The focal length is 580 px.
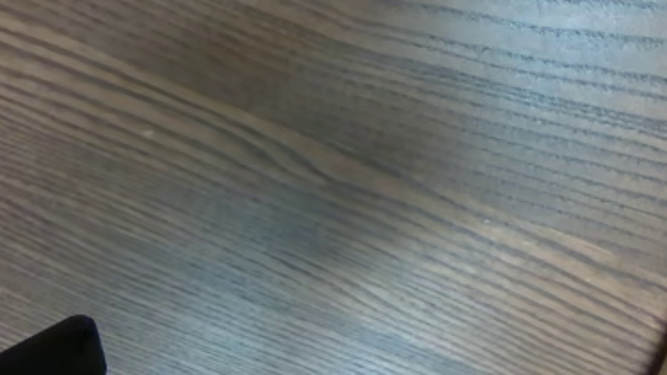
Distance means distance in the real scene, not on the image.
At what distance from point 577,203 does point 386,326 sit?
0.325ft

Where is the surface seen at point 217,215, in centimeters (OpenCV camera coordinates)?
(-4.8, 1.2, 25.5)

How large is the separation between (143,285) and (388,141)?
0.414ft

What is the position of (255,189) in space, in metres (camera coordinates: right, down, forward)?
(-0.032, 0.000, 0.249)

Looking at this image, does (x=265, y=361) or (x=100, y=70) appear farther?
(x=265, y=361)

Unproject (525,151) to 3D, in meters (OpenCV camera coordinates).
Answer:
(0.080, -0.015, 0.232)

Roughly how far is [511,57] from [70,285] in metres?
0.214

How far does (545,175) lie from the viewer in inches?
9.19

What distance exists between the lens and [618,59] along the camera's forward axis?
8.52 inches

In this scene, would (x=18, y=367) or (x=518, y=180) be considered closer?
(x=18, y=367)

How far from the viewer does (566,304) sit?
0.249 metres

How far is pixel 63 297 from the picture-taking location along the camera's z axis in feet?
0.900

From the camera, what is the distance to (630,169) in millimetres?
228

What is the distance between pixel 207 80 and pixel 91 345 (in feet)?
0.508

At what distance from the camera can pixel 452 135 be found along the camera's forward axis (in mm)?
233

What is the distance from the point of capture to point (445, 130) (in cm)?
23.3

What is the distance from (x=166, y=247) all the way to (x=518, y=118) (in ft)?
0.525

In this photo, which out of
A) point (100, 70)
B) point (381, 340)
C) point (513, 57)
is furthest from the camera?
point (381, 340)

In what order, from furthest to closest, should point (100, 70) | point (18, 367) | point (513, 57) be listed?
point (100, 70), point (513, 57), point (18, 367)

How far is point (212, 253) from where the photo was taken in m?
0.260

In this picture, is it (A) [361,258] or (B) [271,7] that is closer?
(B) [271,7]

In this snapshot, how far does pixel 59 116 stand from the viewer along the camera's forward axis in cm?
25.0

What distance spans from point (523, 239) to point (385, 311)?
6.9cm
